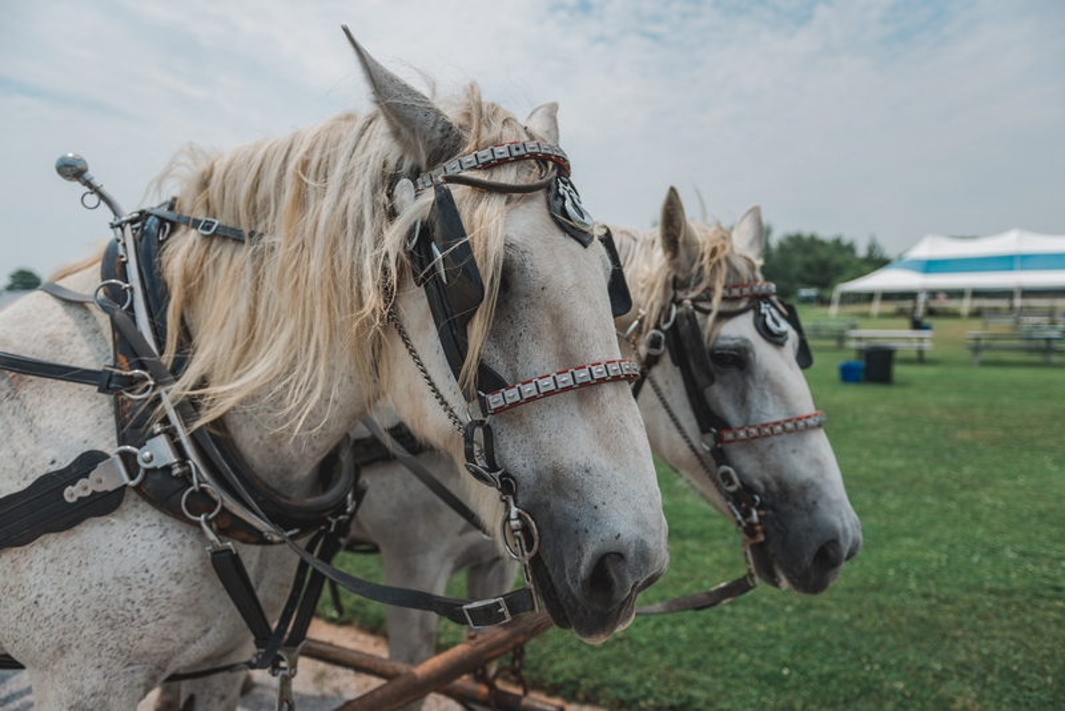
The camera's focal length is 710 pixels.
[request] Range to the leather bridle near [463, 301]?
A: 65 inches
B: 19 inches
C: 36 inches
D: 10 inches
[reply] C
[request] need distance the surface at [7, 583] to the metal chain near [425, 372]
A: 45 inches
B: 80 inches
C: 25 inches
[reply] C
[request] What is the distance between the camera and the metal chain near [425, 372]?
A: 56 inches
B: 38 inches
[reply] B
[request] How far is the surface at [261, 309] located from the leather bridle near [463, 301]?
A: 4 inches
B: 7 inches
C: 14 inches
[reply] C
